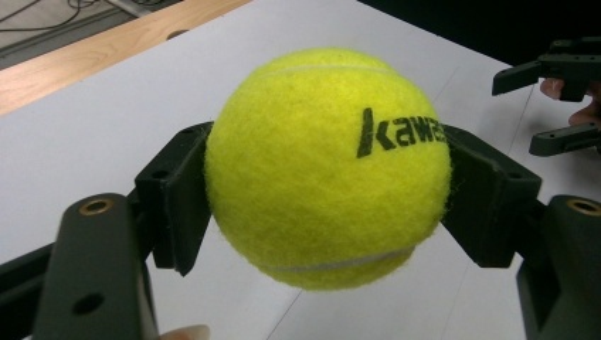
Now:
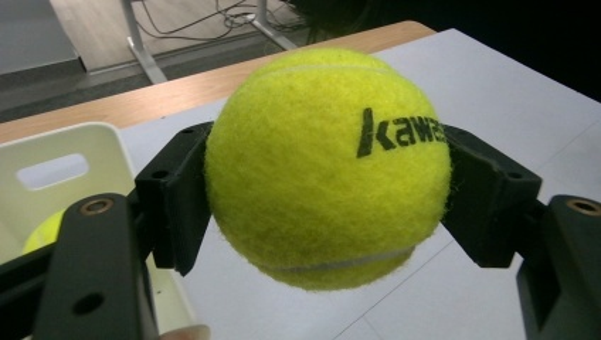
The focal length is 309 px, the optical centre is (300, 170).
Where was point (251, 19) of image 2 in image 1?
out of view
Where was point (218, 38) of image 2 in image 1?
[64, 25]
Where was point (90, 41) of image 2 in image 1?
out of view
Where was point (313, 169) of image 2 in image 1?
moved
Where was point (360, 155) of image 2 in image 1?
moved
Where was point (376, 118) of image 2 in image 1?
moved
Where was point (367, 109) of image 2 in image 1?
moved
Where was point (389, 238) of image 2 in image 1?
on the gripper
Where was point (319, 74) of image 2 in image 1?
moved
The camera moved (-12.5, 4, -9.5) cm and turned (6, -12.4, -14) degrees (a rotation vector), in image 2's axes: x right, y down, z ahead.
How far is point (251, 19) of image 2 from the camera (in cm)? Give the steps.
Same point in image 1: out of view, so can't triangulate
Estimated depth ≈ 210.9 cm
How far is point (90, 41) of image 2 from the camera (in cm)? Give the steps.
Same point in image 1: out of view, so can't triangulate
Estimated depth ≈ 175.1 cm
